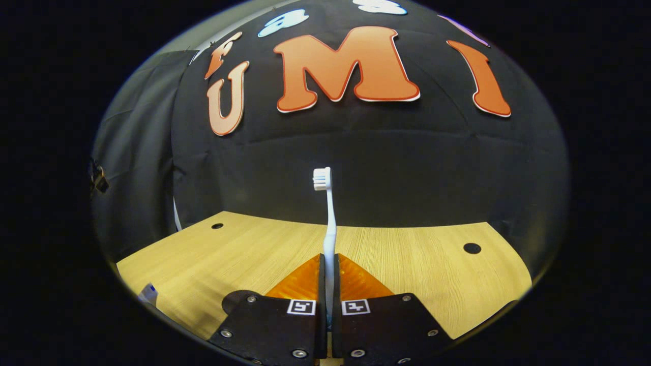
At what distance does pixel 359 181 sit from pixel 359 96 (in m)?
0.422

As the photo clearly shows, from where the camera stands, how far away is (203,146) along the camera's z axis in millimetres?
930

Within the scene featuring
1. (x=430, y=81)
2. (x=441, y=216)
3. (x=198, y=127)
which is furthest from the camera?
(x=198, y=127)

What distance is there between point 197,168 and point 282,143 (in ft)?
2.870

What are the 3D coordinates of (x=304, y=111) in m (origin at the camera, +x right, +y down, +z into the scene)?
(-0.099, -0.394, 0.668)

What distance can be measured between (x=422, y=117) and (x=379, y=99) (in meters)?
0.204

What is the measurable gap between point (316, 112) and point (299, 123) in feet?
0.317

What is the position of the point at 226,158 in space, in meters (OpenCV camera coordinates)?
(-0.636, -0.203, 0.879)

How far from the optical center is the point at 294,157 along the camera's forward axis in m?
0.747

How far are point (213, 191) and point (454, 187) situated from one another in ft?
4.890

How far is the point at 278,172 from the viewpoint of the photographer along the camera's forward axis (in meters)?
0.793

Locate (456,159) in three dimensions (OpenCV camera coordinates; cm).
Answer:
(57.0, -13.7, 53.5)

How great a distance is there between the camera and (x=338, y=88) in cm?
59.5

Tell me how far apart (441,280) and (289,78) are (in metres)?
1.134

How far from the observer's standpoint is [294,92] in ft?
2.113

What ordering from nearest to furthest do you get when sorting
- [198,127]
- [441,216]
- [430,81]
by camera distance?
[430,81] < [441,216] < [198,127]

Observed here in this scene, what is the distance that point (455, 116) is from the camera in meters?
0.479

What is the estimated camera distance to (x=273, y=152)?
770 millimetres

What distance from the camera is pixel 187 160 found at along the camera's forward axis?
40.83 inches

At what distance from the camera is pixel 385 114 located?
1.913 feet

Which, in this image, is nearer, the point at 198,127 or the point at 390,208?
the point at 390,208

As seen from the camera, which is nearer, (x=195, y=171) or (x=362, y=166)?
(x=362, y=166)
